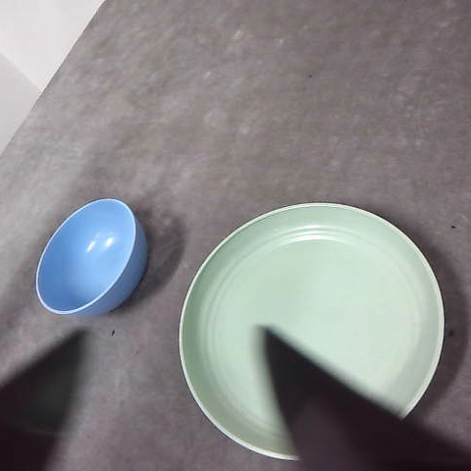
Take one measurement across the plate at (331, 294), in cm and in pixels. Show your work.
Physical size ≈ 19.7 cm
Edge pixels: (184, 375), (434, 274)
Apparent size = sqrt((434 - 184)^2 + (375 - 274)^2) = 270 px
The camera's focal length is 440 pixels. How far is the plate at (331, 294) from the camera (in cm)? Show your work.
Distance = focal length * physical size / apparent size = 440 * 19.7 / 270 = 32.1 cm
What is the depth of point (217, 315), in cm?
38.9
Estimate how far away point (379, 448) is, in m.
0.073
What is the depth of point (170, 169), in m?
0.544
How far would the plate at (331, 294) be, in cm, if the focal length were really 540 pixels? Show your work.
Distance = focal length * physical size / apparent size = 540 * 19.7 / 270 = 39.4 cm
